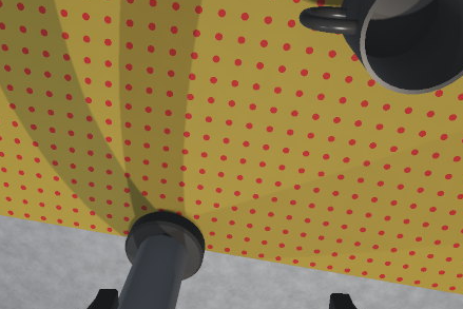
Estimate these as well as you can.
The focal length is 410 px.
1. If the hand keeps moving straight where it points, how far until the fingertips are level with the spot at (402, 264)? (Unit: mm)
roughly 278 millimetres
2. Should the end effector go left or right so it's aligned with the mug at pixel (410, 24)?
right
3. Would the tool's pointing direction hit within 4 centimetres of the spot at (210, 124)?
yes
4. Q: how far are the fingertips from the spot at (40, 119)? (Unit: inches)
roughly 13.4 inches
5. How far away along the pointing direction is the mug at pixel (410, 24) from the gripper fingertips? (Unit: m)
roughly 0.234 metres
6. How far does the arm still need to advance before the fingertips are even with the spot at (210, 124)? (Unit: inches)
roughly 10.6 inches
